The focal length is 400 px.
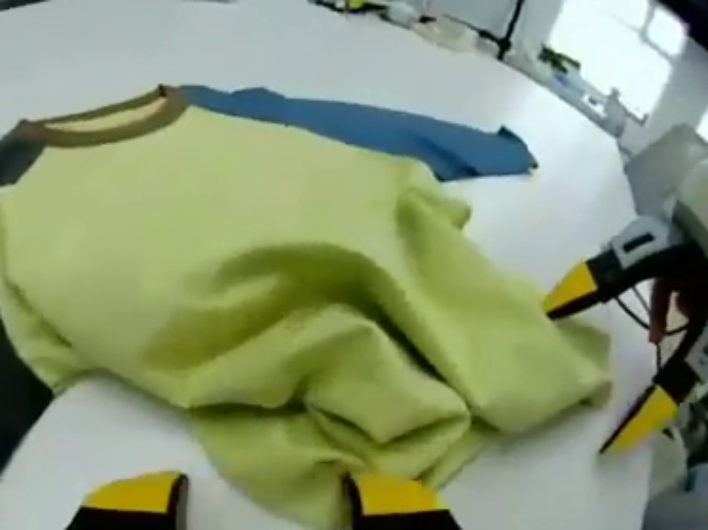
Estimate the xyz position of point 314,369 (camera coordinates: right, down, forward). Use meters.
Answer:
(-0.013, 0.035, 0.132)

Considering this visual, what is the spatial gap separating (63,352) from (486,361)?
0.173 m

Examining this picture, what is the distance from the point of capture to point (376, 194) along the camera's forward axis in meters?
0.260

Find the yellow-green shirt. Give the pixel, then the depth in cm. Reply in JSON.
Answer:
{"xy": [255, 289], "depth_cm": 13.0}

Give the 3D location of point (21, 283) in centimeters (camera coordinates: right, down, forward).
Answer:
(-12.8, 0.5, 11.8)

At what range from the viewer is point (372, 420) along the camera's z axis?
0.427ft

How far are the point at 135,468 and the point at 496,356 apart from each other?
0.154 metres

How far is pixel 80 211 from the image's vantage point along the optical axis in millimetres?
159

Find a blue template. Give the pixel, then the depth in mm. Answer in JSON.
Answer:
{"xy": [407, 132], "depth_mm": 378}

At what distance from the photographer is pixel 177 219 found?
18.0 centimetres

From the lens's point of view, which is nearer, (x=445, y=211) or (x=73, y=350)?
(x=73, y=350)

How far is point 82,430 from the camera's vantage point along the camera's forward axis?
0.105 metres

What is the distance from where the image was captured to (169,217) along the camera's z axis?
179mm

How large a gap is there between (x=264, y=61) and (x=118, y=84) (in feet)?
0.626

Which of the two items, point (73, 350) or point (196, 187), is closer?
point (73, 350)

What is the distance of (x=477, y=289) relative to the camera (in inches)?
7.74

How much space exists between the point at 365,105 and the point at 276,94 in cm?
9.9

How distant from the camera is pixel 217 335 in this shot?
126 mm

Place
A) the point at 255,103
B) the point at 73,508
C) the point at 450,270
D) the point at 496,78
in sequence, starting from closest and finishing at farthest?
the point at 73,508, the point at 450,270, the point at 255,103, the point at 496,78
